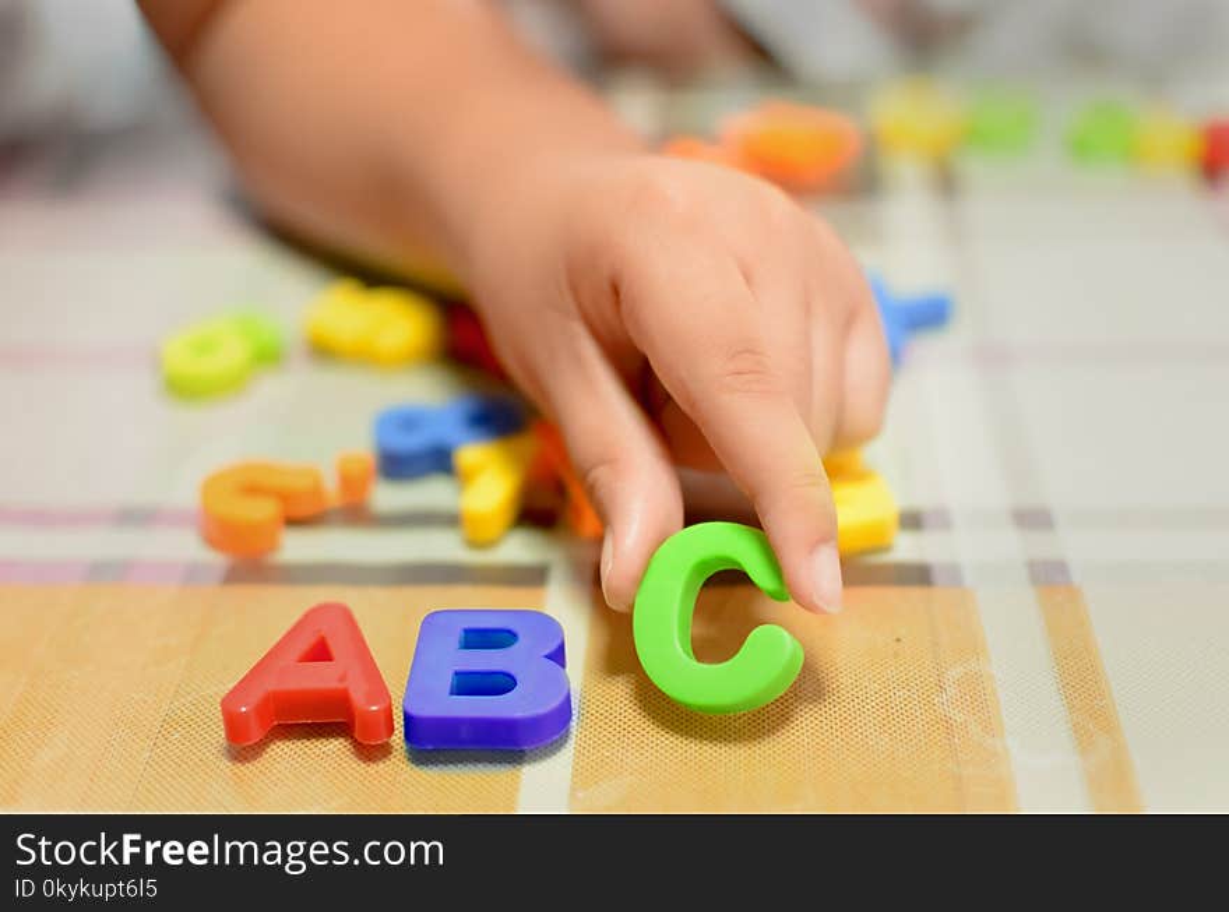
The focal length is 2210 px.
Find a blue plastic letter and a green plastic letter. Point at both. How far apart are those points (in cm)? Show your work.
Blue plastic letter: at (486, 682), depth ≈ 40.0 cm
Green plastic letter: at (679, 606), depth ≈ 39.9 cm
Difference in the image plane ≈ 3.8 cm
Depth difference = 40.0 - 39.9 = 0.1 cm
Total distance = √(difference in the image plane² + depth difference²) = √(3.8² + 0.1²) = 3.8 cm
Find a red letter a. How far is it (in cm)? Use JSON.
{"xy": [312, 682], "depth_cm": 39.4}
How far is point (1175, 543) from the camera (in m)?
0.443
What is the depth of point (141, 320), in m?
0.535
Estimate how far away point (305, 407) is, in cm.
49.8
